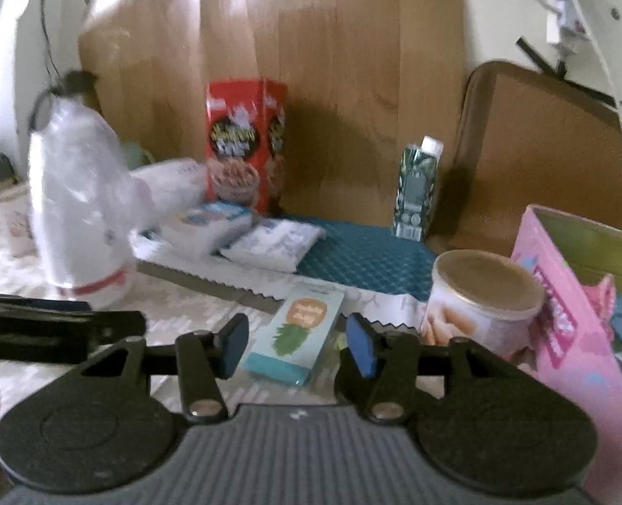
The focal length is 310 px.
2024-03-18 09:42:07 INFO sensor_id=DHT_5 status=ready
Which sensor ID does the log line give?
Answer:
The log line gives the sensor ID as DHT_5.
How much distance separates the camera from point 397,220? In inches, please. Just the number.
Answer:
14.6
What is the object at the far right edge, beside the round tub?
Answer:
An open pink box
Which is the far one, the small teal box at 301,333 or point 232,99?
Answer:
point 232,99
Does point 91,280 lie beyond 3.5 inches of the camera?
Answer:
Yes
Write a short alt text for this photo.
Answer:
A black robot gripper faces a cluttered table of packaged goods in front of a wooden panel.
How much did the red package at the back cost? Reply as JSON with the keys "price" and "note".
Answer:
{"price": null, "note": "The photo can't show what the red package cost."}
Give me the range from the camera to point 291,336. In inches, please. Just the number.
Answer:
7.2
